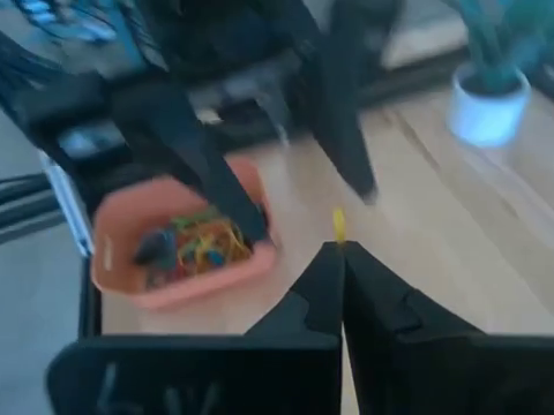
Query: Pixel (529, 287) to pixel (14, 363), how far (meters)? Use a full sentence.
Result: The Euclidean distance from pixel (529, 287) to pixel (14, 363) measures 1.619 m.
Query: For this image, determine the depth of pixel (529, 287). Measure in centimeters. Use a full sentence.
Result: In this image, the depth of pixel (529, 287) is roughly 39.3 cm.
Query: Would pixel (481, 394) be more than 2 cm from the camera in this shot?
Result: Yes.
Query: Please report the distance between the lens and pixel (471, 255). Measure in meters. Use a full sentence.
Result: From the viewpoint of this photo, pixel (471, 255) is 0.429 m away.
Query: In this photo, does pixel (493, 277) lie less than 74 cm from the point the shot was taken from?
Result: Yes.
